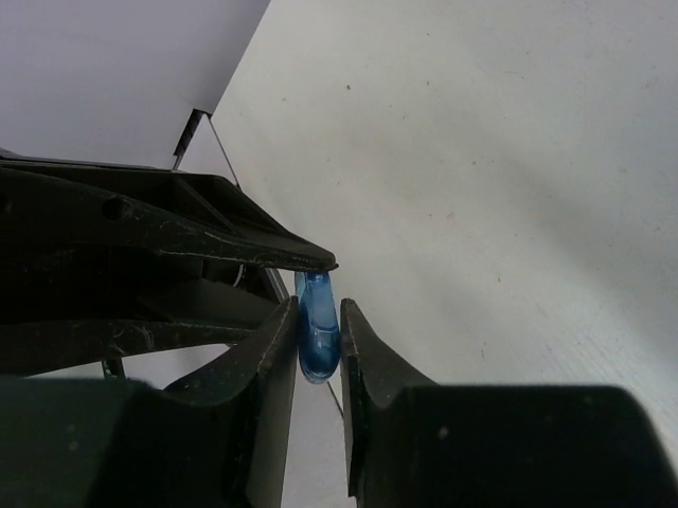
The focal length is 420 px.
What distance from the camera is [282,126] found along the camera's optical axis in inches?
20.86

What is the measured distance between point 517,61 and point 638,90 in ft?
0.291

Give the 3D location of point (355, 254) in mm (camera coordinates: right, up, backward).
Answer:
(16, 6, -413)

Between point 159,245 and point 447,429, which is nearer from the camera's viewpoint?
point 447,429

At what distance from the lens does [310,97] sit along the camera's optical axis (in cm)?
49.3

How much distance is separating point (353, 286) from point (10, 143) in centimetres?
58.2

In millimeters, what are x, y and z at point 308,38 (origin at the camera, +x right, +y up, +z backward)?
(-38, 274, -509)

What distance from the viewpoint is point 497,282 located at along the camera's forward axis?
1.004 feet

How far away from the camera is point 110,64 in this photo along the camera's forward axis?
0.596m

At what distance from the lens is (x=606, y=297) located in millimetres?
255

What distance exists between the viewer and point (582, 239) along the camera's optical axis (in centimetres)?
26.8

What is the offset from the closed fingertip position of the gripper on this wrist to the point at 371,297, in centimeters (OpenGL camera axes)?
(3.6, -1.9, -24.4)

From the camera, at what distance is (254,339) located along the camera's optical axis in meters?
0.101

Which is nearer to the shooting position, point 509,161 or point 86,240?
point 86,240

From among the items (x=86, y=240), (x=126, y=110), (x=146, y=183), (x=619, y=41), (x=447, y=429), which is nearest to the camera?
(x=447, y=429)

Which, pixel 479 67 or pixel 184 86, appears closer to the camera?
pixel 479 67

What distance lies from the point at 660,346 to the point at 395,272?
19.8cm

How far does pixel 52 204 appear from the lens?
132 mm

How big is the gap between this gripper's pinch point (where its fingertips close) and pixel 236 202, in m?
0.074

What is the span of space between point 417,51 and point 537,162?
0.167 m

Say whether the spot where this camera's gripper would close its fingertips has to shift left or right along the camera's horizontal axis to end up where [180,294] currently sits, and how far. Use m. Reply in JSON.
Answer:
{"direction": "left", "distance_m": 0.064}

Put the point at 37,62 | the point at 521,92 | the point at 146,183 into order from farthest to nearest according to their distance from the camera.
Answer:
the point at 37,62
the point at 521,92
the point at 146,183

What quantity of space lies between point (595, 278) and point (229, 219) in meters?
0.226

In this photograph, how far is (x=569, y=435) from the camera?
0.032 meters

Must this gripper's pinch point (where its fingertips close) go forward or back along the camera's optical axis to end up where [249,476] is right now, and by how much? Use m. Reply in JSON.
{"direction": "back", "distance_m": 0.082}

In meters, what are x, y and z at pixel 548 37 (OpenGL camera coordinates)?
(0.151, 0.161, -0.296)

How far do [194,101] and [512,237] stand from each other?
59.4cm
